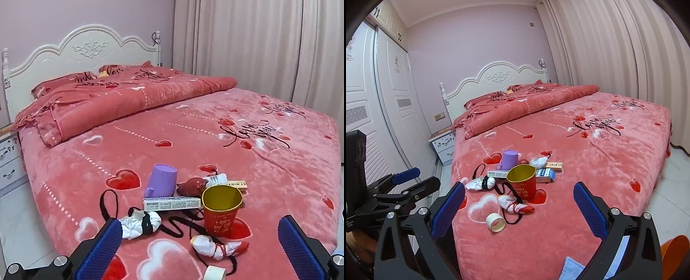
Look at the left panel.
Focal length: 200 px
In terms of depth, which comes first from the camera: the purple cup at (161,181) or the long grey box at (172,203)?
The long grey box
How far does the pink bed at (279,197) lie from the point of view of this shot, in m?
0.396 m
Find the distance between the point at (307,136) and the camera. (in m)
0.762 m
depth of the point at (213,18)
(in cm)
194.2 cm
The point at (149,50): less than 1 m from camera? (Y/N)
N
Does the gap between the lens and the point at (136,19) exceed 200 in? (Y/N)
N
